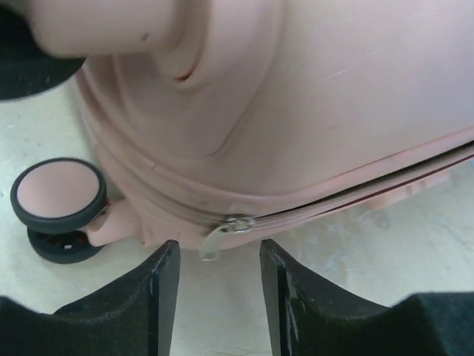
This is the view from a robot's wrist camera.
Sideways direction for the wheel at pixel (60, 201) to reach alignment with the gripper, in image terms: right.
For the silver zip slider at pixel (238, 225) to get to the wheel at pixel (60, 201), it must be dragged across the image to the left.
